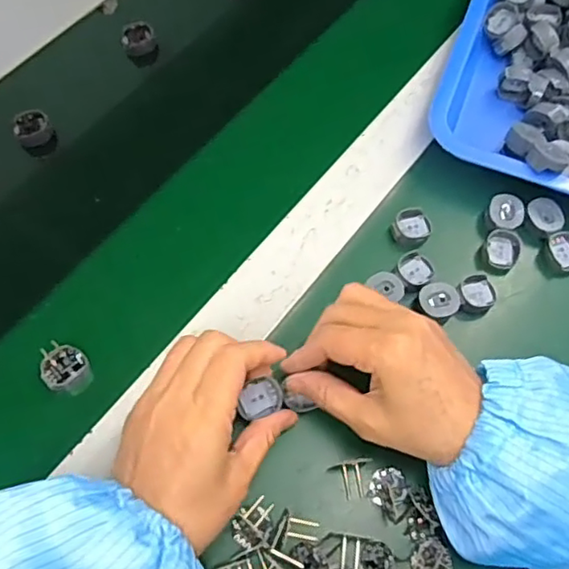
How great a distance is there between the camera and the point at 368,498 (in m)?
0.369

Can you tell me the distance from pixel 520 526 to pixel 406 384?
8.9cm

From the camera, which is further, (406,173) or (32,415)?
(406,173)

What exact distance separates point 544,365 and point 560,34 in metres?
0.297

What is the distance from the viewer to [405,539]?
1.181 ft

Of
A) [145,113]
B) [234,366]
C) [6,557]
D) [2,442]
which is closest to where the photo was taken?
[6,557]

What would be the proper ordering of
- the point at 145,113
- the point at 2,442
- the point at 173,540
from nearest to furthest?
the point at 173,540
the point at 2,442
the point at 145,113

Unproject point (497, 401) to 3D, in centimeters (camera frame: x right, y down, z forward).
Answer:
(11.6, 6.3, 32.5)

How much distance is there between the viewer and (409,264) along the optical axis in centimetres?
42.7

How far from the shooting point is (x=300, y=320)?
0.417 metres

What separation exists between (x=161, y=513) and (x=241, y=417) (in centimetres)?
8.1

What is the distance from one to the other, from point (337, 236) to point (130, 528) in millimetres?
246

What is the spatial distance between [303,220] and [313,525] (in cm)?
21.2

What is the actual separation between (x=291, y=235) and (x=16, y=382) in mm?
218

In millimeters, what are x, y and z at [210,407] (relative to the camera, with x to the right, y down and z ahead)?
(-38, 64, 310)

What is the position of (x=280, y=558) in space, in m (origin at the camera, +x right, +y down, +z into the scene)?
(-0.002, 0.155, 0.339)

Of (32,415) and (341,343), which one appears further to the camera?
(32,415)

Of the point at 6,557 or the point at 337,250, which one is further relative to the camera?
the point at 337,250

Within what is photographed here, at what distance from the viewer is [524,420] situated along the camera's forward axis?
31.6 cm

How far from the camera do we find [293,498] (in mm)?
366

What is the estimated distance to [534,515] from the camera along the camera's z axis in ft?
0.979

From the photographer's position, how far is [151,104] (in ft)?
2.772

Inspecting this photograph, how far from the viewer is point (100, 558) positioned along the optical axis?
27.2 cm
